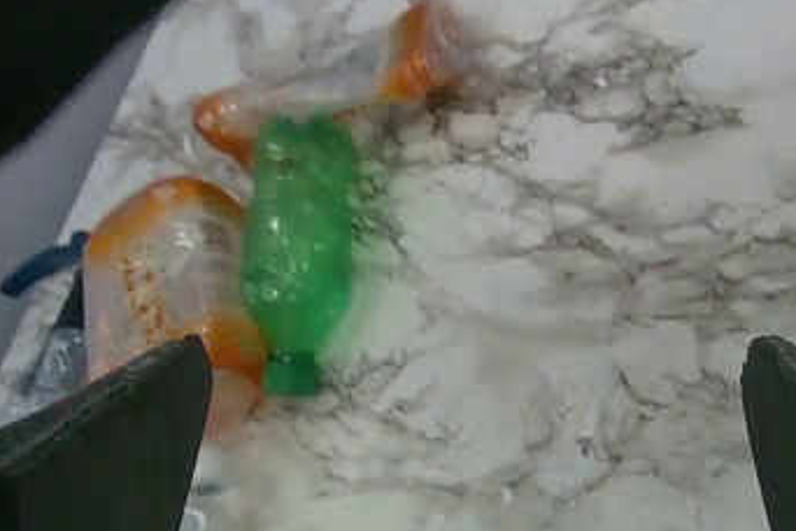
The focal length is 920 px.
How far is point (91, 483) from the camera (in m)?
0.110
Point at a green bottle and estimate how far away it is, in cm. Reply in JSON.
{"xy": [301, 234], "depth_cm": 51.0}
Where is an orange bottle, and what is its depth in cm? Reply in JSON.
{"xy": [161, 264], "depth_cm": 53.2}
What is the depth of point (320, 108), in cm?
53.6
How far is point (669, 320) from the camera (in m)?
0.421
